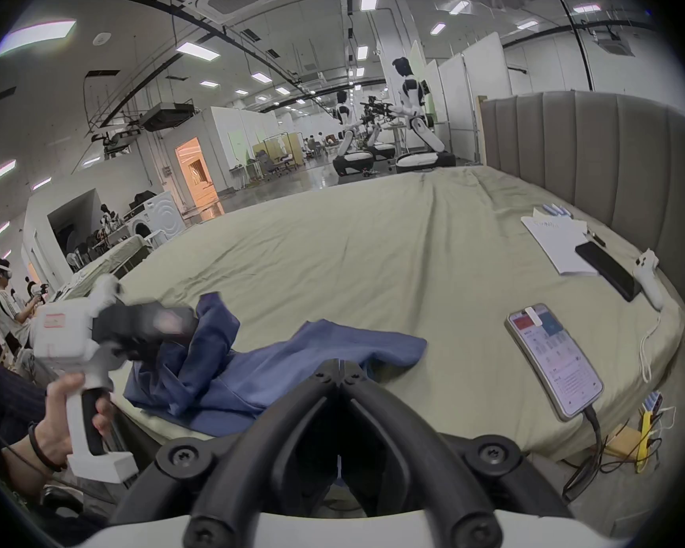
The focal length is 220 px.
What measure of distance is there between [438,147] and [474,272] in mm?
2554

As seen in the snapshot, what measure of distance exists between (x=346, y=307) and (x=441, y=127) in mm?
4737

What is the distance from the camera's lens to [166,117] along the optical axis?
4.16 m

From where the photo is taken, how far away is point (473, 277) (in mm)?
316

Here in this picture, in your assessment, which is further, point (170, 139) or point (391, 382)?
point (170, 139)

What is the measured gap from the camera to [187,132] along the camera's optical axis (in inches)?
213.01

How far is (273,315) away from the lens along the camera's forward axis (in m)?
0.35

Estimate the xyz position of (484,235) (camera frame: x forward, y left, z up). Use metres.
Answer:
(0.400, -0.294, 0.078)

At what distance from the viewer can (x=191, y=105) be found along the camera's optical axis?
488.9 cm

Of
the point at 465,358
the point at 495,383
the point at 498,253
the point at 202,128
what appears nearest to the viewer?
the point at 495,383

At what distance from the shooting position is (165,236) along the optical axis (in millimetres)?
2109

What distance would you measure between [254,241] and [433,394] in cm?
62.8

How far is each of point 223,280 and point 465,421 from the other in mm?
527

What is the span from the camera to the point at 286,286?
1.348ft

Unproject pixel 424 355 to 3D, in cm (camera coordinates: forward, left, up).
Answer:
(23.5, -9.3, -9.2)

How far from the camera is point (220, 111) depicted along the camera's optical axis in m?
5.48

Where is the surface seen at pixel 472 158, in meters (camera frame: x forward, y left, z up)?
(2.874, -2.077, 1.807)

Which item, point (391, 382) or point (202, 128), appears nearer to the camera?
point (391, 382)

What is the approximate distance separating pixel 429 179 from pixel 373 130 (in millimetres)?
4521

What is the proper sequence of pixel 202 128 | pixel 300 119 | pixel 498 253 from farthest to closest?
1. pixel 300 119
2. pixel 202 128
3. pixel 498 253

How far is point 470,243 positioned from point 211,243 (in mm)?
857

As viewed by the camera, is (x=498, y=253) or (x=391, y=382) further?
(x=498, y=253)

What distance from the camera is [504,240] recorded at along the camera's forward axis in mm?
371
